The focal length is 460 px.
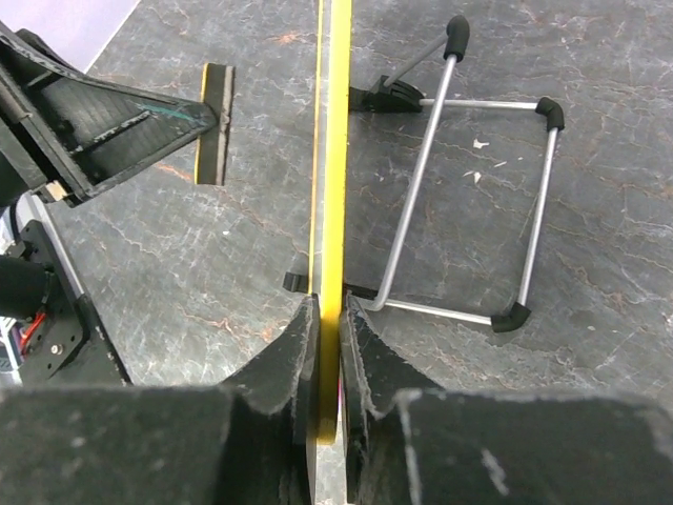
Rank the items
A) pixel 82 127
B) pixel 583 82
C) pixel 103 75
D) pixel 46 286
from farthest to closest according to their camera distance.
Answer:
1. pixel 103 75
2. pixel 46 286
3. pixel 583 82
4. pixel 82 127

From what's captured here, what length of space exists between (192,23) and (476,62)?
1.124 ft

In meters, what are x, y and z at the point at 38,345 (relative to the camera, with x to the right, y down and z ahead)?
(-0.315, 0.098, 0.475)

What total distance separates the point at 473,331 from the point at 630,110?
0.17 m

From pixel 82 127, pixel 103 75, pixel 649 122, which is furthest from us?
pixel 103 75

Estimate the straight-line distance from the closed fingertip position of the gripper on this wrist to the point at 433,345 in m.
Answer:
0.17

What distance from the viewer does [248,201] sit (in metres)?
0.41

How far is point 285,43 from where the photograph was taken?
1.443ft

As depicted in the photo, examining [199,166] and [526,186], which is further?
[526,186]

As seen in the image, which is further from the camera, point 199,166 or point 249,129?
point 249,129

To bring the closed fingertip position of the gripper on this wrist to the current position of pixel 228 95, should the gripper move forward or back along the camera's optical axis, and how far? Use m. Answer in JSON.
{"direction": "forward", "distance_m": 0.115}

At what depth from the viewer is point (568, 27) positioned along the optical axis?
317 millimetres

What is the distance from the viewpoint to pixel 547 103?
30.4 cm

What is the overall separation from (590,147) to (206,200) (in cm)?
32.0

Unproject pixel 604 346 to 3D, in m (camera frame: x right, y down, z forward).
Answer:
(0.153, 0.054, 0.259)

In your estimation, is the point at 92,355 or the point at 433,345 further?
the point at 92,355

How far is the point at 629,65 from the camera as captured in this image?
0.960 ft

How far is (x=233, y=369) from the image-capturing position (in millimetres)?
368

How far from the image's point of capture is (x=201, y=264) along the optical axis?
1.359 feet

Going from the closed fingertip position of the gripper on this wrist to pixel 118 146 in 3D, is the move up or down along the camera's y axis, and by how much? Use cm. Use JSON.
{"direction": "up", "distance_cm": 7.6}

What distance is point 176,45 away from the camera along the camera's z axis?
52.1 cm

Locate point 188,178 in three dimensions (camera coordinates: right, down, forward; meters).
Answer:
(-0.147, -0.074, 0.452)

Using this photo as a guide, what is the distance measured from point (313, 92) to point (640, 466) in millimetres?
410

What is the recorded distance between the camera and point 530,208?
29.8 cm

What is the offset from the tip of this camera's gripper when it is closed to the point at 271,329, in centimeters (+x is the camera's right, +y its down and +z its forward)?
(-5.0, 4.4, 21.3)

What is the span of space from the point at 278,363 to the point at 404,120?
304 mm

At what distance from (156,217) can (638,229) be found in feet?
1.34
